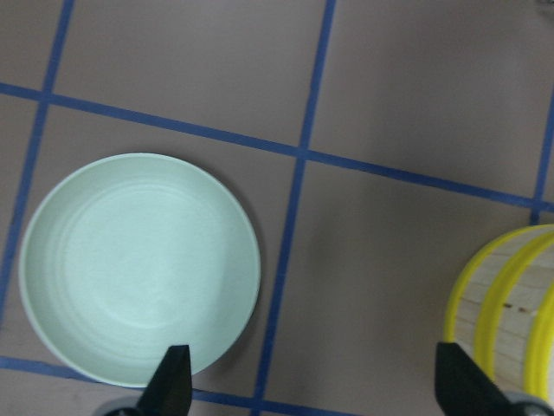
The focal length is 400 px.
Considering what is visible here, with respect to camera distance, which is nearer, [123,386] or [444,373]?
[444,373]

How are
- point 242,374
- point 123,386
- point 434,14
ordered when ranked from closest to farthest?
point 123,386, point 242,374, point 434,14

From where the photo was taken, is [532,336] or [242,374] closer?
[532,336]

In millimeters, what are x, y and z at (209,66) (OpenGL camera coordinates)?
(-70, 137, -389)

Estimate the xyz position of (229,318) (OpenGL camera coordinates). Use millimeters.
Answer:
(-48, -104, -376)

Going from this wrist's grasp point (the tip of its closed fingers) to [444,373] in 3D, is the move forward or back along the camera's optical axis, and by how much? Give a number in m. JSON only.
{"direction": "back", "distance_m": 0.021}

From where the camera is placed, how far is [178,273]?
0.377 m

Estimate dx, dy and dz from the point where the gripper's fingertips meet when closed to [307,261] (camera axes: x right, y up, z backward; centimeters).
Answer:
(1.4, 0.6, -22.9)

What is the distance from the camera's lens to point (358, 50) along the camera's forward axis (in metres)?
0.402

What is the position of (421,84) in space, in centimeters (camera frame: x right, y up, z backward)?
(14.2, 12.5, -40.6)

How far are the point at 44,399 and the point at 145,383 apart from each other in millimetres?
104

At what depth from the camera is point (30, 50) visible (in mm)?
377

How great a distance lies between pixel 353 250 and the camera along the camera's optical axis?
0.394 metres

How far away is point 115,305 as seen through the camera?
372 mm

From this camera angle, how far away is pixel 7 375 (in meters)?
0.368

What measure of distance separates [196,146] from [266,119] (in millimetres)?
73

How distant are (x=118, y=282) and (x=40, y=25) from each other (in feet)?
0.837

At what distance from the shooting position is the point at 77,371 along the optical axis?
1.220 ft

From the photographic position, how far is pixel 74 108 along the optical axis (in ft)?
1.242

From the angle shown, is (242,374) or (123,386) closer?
(123,386)

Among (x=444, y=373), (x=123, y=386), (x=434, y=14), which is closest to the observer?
(x=444, y=373)

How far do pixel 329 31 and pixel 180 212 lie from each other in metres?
0.232

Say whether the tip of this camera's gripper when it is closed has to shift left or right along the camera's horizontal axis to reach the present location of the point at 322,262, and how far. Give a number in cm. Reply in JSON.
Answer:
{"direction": "right", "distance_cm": 2.9}

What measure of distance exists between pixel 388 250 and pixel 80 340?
11.77 inches

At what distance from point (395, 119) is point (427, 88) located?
0.152ft

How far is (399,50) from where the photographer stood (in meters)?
0.406

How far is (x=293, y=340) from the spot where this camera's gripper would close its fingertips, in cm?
23.6
